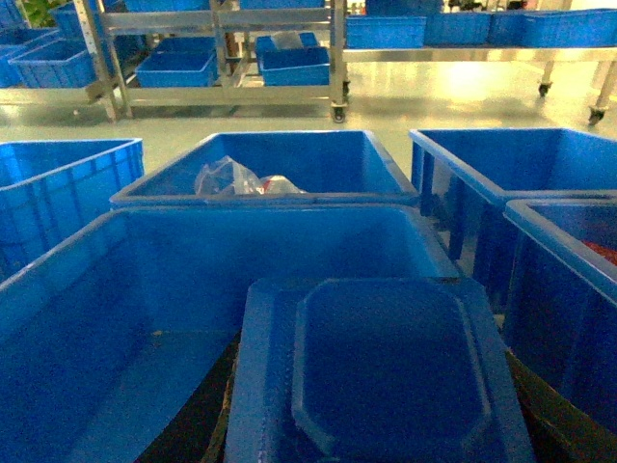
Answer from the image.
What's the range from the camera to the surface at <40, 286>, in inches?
11.5in
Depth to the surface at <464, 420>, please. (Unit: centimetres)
6.0cm
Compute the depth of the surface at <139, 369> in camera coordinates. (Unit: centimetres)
40.9cm
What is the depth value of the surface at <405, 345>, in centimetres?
6.7cm
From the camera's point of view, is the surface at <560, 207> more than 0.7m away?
no
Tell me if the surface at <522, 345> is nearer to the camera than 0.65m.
yes
